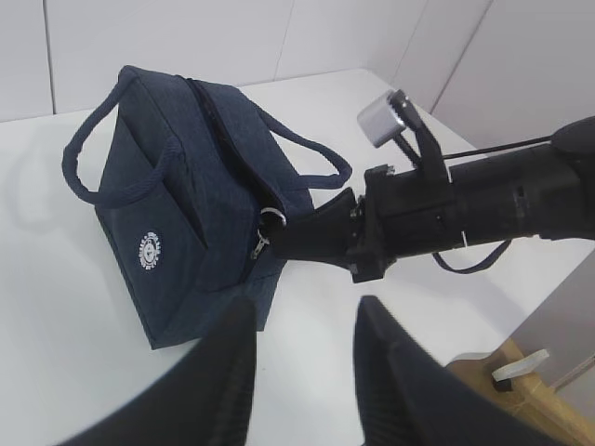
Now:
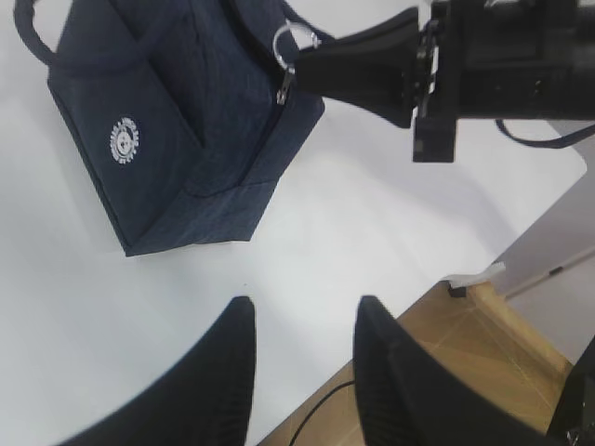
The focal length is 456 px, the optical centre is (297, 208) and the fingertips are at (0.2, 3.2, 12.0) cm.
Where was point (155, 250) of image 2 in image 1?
[177, 342]
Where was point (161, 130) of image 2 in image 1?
[177, 239]
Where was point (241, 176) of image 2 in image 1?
[243, 273]
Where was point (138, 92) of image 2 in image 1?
[159, 211]
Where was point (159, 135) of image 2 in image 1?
[174, 243]
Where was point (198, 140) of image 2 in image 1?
[203, 245]
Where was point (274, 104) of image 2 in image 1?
[257, 214]
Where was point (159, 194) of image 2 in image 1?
[177, 291]
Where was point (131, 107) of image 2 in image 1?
[154, 223]
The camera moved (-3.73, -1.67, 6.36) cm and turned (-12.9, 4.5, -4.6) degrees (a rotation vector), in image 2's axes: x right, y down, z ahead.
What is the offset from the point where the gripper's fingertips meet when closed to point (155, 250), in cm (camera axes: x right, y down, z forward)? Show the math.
Same point in image 1: (177, 342)
Lens distortion: small
Corrected for the turn = (177, 342) rotated by (12.9, -4.5, 4.6) degrees = (137, 226)
Parallax in y = 226 - 250 = -24 px
Pixels from centre = 226 - 208 = 18 px
Depth = (focal length · move down - pixels from centre · move ahead) / parallax = (456 · (-1.67) - 18 · 6.36) / (-24) = (-761.52 - 114.48) / (-24) = -876 / (-24) = 36.5 cm
Right of the camera = (x - centre x) · depth / focal length = (155 - 297) · 36.5 / 456 = -11.4 cm
Down from the camera = (y - centre y) · depth / focal length = (250 - 208) · 36.5 / 456 = 3.4 cm
Offset = (right, down, depth) - fingertips = (-11.4, 3.4, 36.5) - (0.2, 3.2, 12.0) = (-11.6, 0.2, 24.5) cm
Would the fingertips close on that exact spot? no
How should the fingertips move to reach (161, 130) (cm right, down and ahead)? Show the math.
Same point in image 1: (177, 239)
Lens distortion: small
Corrected for the turn = (177, 239) rotated by (12.9, -4.5, 4.6) degrees = (138, 124)
Parallax in x = 138 - 161 = -23 px
Pixels from centre = 138 - 297 = -159 px
Depth = (focal length · move right - pixels from centre · move ahead) / parallax = (456 · (-3.73) - (-159) · 6.36) / (-23) = (-1700.88 - (-1011.24)) / (-23) = -689.64 / (-23) = 30.0 cm
Right of the camera = (x - centre x) · depth / focal length = (161 - 297) · 30.0 / 456 = -8.9 cm
Down from the camera = (y - centre y) · depth / focal length = (130 - 208) · 30.0 / 456 = -5.1 cm
Offset = (right, down, depth) - fingertips = (-8.9, -5.1, 30.0) - (0.2, 3.2, 12.0) = (-9.1, -8.3, 18.0) cm
Would the fingertips close on that exact spot? no
